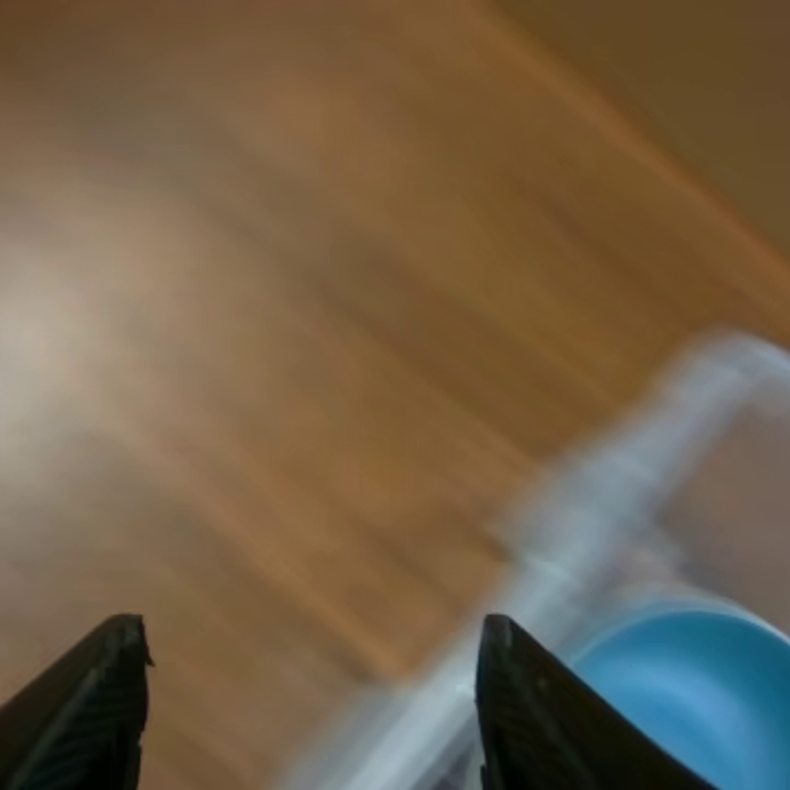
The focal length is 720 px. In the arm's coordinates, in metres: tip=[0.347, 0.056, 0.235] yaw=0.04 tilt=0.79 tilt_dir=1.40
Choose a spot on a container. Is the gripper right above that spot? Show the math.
Container: at (742, 501)
Going straight down, the gripper lands at: (198, 631)
Offset right in the image ≈ 0.304 m
Offset up in the image ≈ 0.073 m
Image right, in the arm's axes = (cos(yaw), sin(yaw)) = (cos(0.04), sin(0.04)) = (0.999, 0.040)
Image up, in the arm's axes = (-sin(yaw), cos(yaw)) = (-0.040, 0.999)
Move = offset right × image right + offset up × image up = 0.304 × (0.999, 0.040) + 0.073 × (-0.040, 0.999) = (0.301, 0.085) m
New position = tip + move = (0.347, 0.056) + (0.301, 0.085) = (0.648, 0.141) m
Length of the move = √(0.301² + 0.085²) = 0.313 m
Lined up (within 0.02 m)? 0.313 ≥ 0.02, so no
